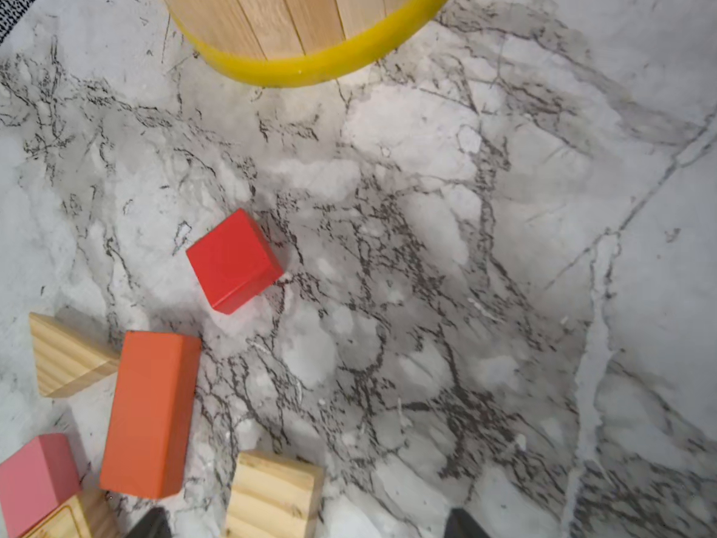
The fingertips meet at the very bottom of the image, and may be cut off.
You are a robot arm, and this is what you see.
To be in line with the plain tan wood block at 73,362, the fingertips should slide 10.2cm to the left.
